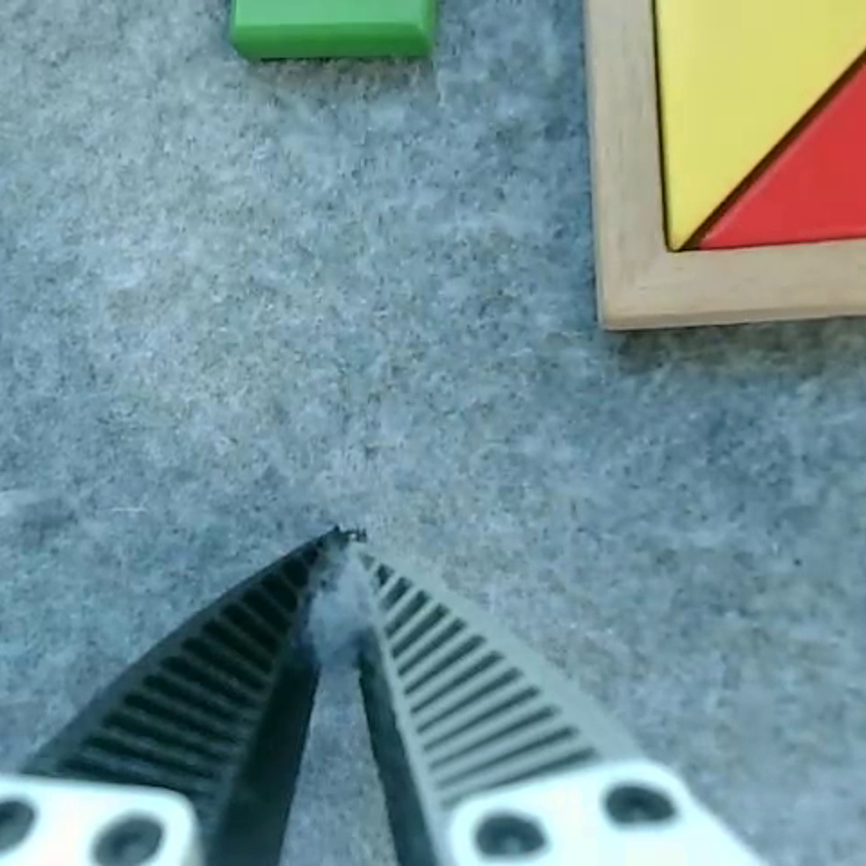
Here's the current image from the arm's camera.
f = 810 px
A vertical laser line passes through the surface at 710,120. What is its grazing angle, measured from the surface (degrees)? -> 87
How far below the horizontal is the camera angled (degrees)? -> 81
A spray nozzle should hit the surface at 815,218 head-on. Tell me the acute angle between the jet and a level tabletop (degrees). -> 87
